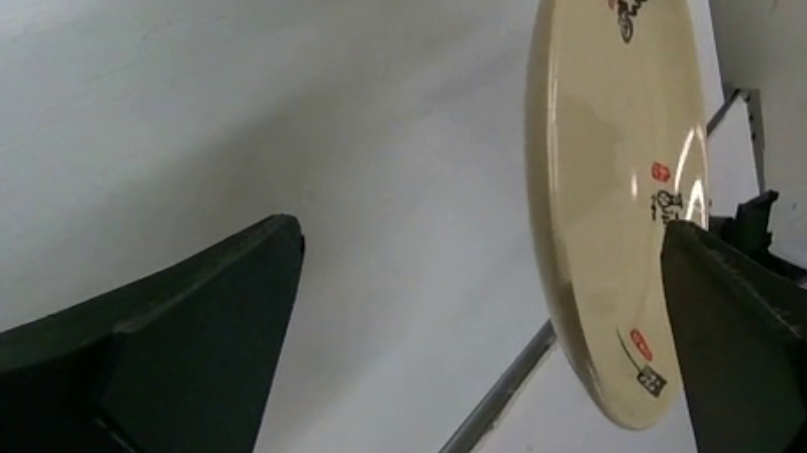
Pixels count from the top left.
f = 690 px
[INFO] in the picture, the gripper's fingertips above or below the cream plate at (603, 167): Below.
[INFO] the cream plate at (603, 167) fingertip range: 3 inches.
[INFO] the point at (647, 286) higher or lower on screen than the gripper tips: Lower.
